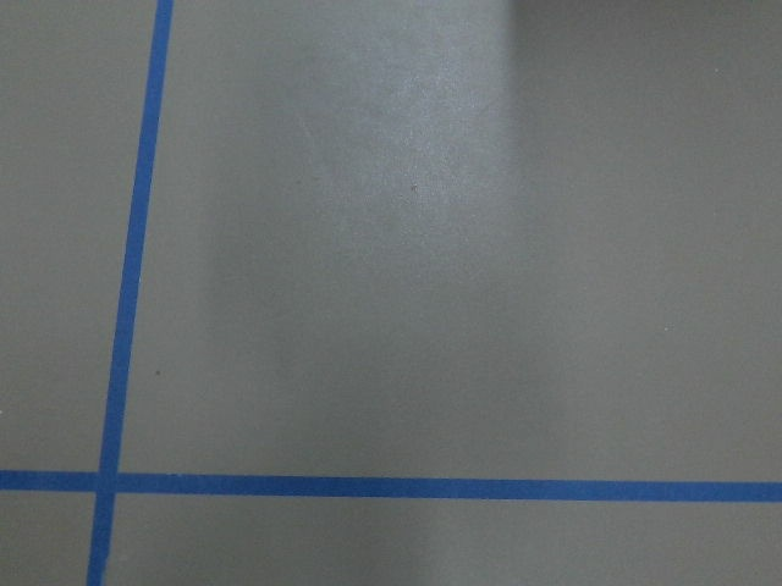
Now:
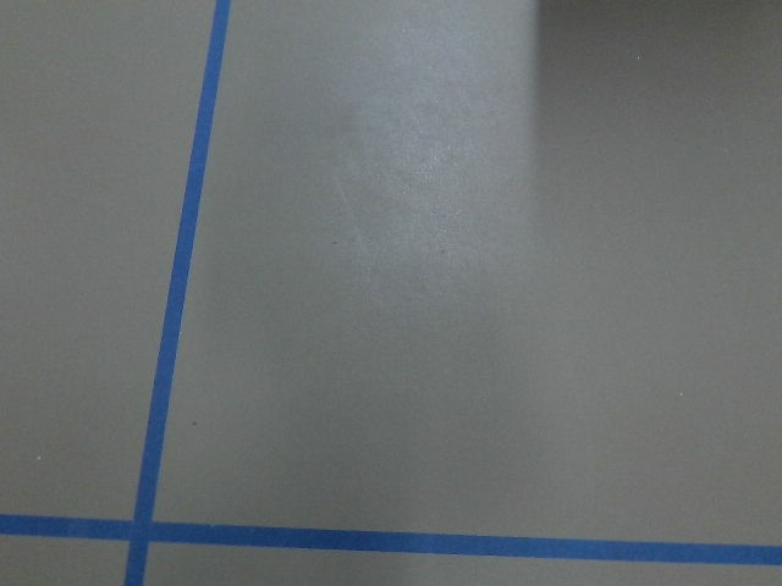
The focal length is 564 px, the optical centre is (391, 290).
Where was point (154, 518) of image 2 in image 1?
[120, 469]
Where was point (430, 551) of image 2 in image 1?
[405, 495]
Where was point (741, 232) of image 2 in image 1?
[730, 157]
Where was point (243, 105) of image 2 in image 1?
[199, 40]
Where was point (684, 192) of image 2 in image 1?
[670, 116]
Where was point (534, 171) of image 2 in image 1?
[510, 99]
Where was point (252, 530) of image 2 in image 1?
[220, 479]
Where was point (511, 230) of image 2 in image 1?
[485, 162]
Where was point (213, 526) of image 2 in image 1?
[180, 476]
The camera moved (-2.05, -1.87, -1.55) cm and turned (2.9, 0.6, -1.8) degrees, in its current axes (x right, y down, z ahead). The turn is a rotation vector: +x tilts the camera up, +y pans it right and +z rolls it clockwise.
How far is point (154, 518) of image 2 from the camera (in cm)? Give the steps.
Match in image 1: (120, 469)
Lens distortion: small
With the camera's turn undone = (120, 469) rotated by (-2.9, -0.6, 1.8) degrees = (102, 493)
Shift in x = 102 - 154 = -52 px
Pixels from centre = 102 - 391 = -289 px
Depth = (focal length * move right - pixels from centre * move ahead) / shift = (564 * (-2.05) - (-289) * (-1.55)) / (-52) = (-1156.2 - 447.95) / (-52) = -1604.15 / (-52) = 30.8 cm
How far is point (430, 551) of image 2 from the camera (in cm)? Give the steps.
Match in image 1: (405, 495)
Lens distortion: small
With the camera's turn undone = (405, 495) rotated by (-2.9, -0.6, 1.8) degrees = (392, 528)
Shift in x = 392 - 430 = -38 px
Pixels from centre = 392 - 391 = 1 px
Depth = (focal length * move right - pixels from centre * move ahead) / shift = (564 * (-2.05) - 1 * (-1.55)) / (-38) = (-1156.2 - (-1.55)) / (-38) = -1154.65 / (-38) = 30.4 cm
